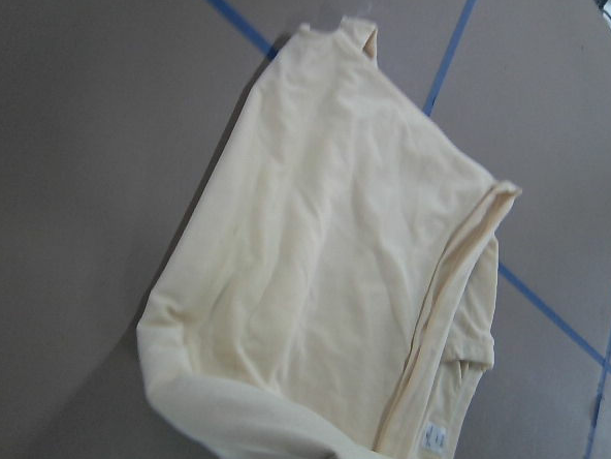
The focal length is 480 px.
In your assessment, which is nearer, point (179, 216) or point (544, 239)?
point (179, 216)

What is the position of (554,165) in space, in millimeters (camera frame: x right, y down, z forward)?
(282, -72, 542)

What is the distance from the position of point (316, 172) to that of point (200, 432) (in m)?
0.191

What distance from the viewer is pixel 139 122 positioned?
0.952 ft

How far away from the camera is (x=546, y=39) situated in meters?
0.545

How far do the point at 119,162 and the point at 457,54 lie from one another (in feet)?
1.093

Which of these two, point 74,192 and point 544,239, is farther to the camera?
point 544,239

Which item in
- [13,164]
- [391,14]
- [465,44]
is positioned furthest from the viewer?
[465,44]

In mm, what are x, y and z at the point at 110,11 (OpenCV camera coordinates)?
(-114, -128, 282)

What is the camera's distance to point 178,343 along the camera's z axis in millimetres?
275

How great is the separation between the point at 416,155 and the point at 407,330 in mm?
145

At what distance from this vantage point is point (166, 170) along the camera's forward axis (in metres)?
0.298

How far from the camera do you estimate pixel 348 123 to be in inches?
14.31

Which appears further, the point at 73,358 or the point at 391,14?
the point at 391,14

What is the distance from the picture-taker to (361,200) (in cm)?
37.0

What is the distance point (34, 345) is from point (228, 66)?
20.6 cm

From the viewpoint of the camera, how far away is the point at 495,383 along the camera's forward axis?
46.3 centimetres

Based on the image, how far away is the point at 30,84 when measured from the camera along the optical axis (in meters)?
0.258

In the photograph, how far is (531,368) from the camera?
497 millimetres

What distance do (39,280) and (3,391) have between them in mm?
58

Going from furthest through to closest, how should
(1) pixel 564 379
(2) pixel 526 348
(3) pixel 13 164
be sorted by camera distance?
(1) pixel 564 379 → (2) pixel 526 348 → (3) pixel 13 164

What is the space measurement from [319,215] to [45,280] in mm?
176

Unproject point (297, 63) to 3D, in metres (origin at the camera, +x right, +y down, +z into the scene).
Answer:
(-0.006, -0.119, 0.346)
